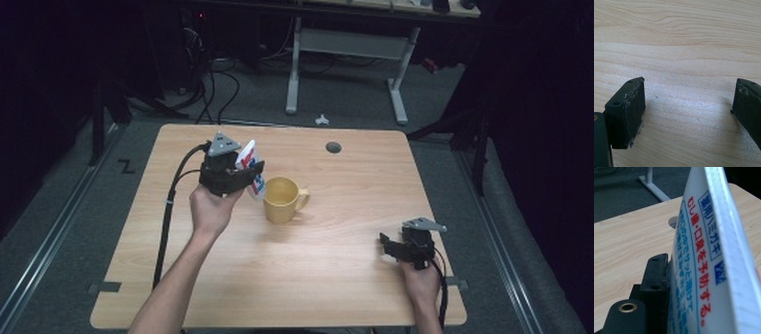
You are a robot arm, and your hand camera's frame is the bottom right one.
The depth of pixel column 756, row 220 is 20.8 inches.
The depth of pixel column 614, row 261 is 15.2 inches.
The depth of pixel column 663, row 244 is 17.0 inches.
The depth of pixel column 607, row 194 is 67.0 inches.
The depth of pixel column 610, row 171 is 77.3 inches.
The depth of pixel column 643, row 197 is 67.8 inches.
